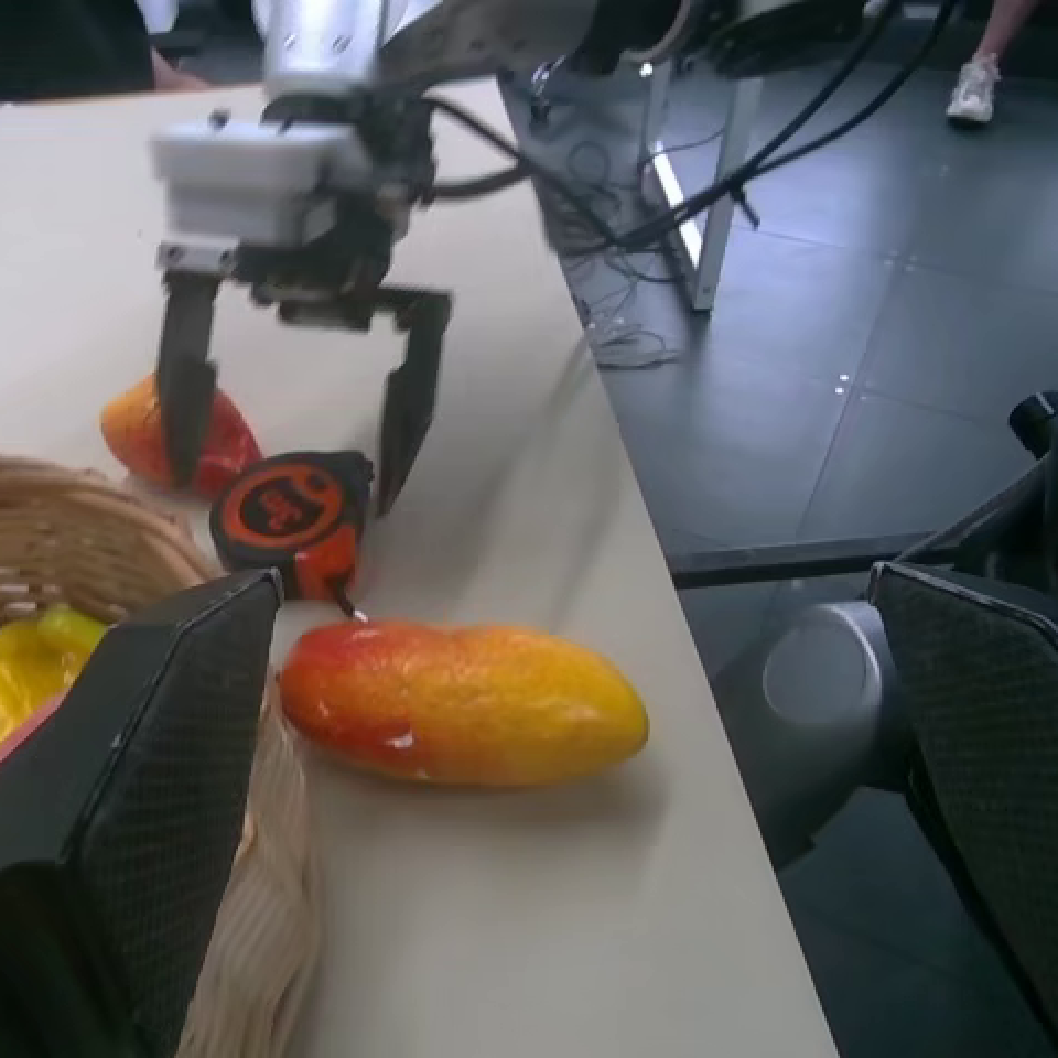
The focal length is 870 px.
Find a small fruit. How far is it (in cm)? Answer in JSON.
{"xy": [470, 706], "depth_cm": 25.7}
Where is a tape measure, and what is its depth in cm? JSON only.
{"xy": [289, 516], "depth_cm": 33.0}
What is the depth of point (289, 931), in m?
0.214
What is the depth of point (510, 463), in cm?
39.8
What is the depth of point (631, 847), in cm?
27.9
